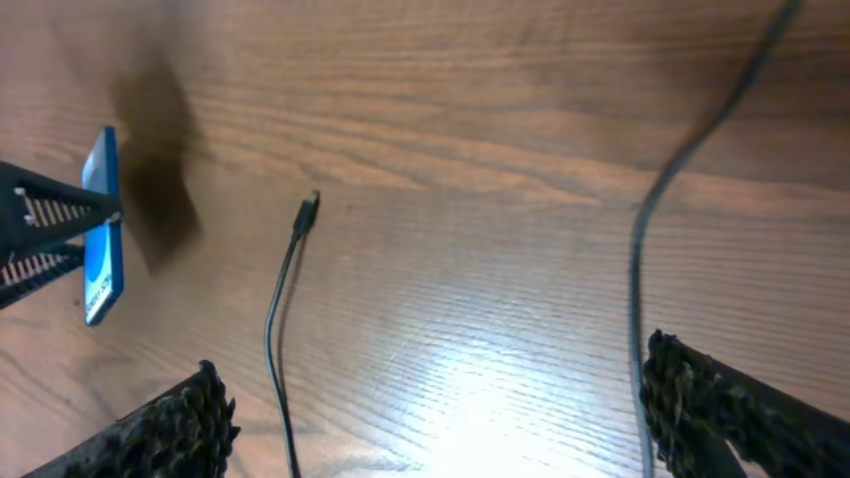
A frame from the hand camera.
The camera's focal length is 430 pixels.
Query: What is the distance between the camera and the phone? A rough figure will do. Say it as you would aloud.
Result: thirty-one centimetres
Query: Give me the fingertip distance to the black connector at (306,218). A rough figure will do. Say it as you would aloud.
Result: twenty-four centimetres
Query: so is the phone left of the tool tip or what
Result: yes
